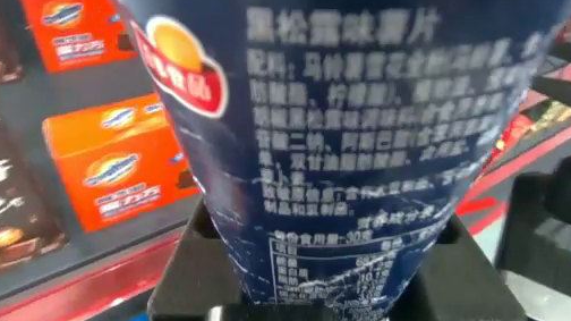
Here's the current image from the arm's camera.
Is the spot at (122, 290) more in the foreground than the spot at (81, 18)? yes
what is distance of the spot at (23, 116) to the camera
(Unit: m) 0.363
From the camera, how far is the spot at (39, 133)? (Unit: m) 0.353
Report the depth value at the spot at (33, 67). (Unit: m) 0.408
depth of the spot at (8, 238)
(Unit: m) 0.256
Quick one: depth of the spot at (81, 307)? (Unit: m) 0.301
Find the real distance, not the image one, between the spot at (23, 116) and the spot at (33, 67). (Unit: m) 0.078
